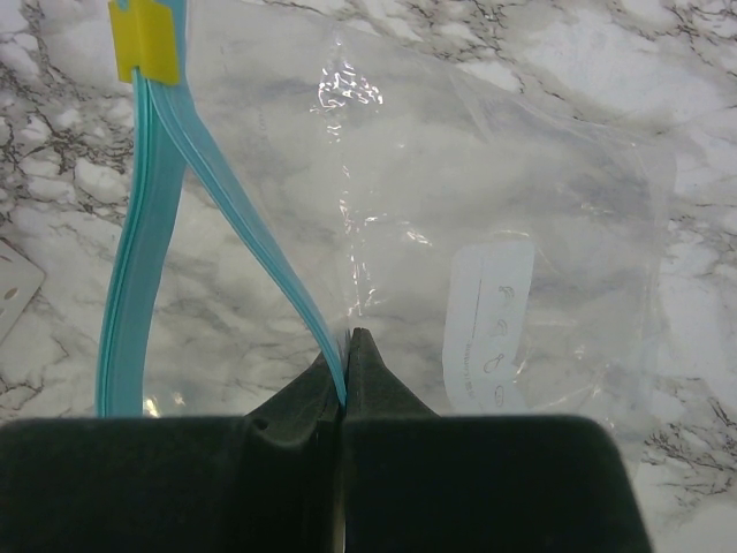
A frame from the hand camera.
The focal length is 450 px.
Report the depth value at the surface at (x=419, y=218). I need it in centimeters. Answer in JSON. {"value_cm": 29.3}
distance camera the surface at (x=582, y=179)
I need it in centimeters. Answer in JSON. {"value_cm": 29.1}
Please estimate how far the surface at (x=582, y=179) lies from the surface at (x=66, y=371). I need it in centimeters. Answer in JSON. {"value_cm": 36.1}
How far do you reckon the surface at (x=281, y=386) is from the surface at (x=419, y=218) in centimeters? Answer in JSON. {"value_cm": 14.0}
